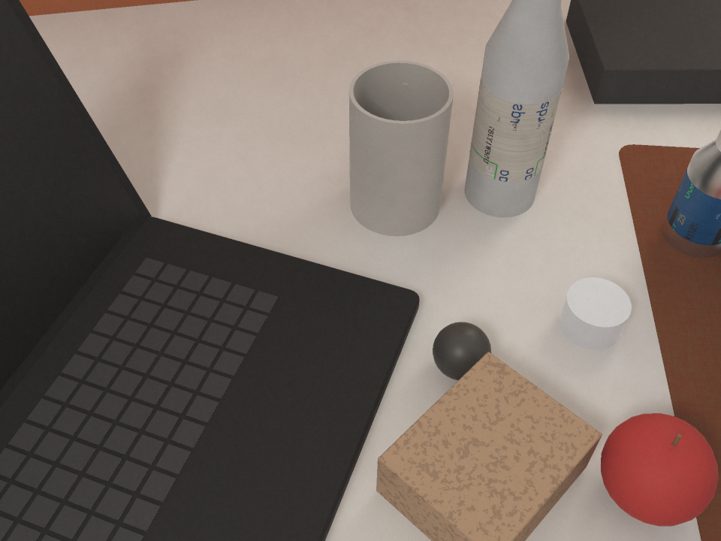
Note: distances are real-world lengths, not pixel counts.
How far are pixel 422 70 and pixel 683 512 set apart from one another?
0.351 m

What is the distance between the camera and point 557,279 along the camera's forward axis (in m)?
0.586

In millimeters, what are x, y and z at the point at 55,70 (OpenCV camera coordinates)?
(-210, -138, 521)

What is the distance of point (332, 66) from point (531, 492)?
49.4 centimetres

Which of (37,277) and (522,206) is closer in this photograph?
(37,277)

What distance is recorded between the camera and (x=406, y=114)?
0.612 meters

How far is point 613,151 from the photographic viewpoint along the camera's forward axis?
0.685 metres

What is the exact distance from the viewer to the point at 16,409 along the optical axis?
0.496 meters

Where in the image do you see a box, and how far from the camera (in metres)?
[486, 458], 0.438 metres

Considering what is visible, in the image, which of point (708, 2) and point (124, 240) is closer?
point (124, 240)

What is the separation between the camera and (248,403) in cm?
50.0

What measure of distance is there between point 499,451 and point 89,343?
289mm

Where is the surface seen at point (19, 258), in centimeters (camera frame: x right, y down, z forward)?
(-22.6, -0.8, 50.2)

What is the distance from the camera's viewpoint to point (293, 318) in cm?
54.5

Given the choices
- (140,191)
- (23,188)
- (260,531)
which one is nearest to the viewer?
(260,531)

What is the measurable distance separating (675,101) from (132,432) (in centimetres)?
57.5

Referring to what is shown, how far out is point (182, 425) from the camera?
0.487m

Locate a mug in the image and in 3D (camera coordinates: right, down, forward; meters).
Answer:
[398, 149], at (0.027, -0.087, 0.547)

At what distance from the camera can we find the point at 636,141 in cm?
69.4
